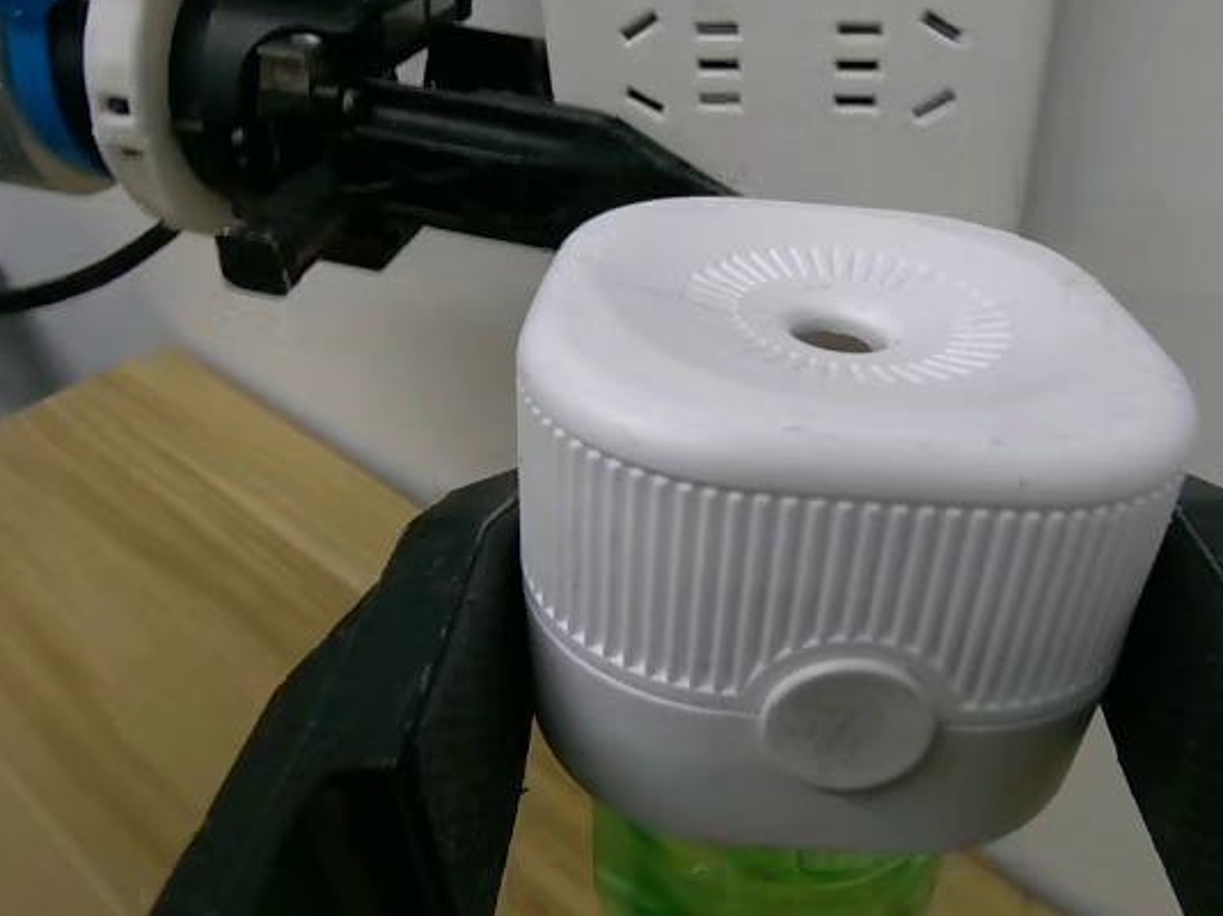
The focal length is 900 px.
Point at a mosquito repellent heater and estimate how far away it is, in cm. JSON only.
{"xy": [853, 532], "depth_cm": 6.2}
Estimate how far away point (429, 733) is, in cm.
6.0
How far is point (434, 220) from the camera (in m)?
0.163
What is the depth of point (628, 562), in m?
0.065
